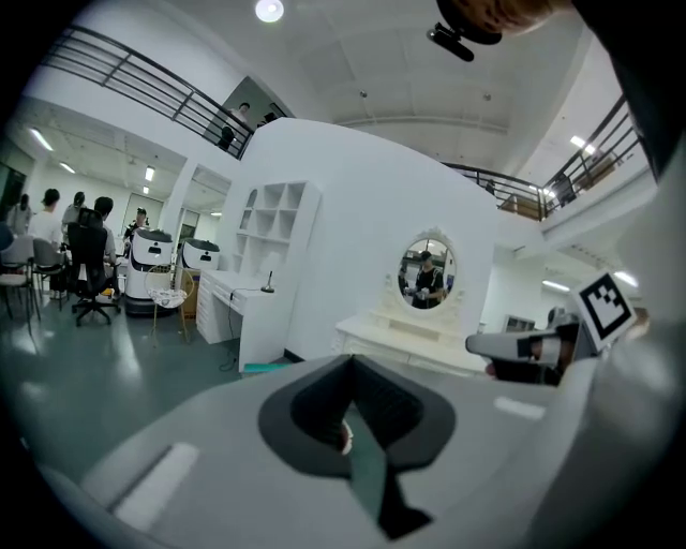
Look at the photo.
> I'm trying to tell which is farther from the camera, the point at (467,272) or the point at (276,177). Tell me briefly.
The point at (276,177), I'd say.
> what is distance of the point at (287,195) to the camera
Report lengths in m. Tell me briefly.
The camera is 1.53 m from the point at (287,195).
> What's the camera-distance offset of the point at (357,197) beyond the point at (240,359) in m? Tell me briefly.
0.36 m more distance.
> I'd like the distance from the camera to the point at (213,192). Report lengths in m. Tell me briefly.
Its depth is about 3.07 m.
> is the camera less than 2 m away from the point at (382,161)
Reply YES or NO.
YES
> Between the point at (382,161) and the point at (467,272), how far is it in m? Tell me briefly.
I get 1.30 m.
